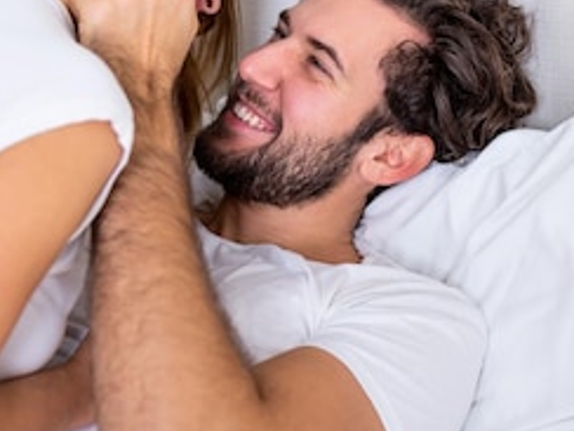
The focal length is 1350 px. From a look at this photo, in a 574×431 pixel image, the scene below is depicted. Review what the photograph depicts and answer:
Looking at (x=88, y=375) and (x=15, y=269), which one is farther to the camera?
(x=88, y=375)

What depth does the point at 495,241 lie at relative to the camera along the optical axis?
55.7 inches

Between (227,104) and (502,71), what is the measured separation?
298 mm

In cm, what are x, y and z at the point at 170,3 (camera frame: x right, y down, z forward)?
(-11, -20, 127)

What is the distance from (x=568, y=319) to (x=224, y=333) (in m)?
0.38

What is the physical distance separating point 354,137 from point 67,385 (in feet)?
1.36

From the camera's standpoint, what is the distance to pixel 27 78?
1.01 metres

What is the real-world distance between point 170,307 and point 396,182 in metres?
0.45

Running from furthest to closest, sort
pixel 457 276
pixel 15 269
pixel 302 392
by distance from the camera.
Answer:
pixel 457 276 → pixel 302 392 → pixel 15 269

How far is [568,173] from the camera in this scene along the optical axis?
1.38 metres

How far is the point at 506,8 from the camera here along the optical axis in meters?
1.45

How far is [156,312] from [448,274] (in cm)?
43

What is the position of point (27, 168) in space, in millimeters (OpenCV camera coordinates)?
(-190, -34, 982)

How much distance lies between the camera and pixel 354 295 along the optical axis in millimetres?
1348

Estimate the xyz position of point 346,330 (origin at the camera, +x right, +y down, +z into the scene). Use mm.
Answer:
(56, 108, 1290)

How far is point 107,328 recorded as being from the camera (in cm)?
113

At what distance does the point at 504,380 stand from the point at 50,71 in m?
0.60

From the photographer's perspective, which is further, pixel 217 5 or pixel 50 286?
pixel 217 5

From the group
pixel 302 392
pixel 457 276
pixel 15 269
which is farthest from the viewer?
pixel 457 276

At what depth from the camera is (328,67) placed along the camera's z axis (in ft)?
4.74

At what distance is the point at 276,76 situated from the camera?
144 cm

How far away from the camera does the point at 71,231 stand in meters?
1.01

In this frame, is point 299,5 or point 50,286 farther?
point 299,5
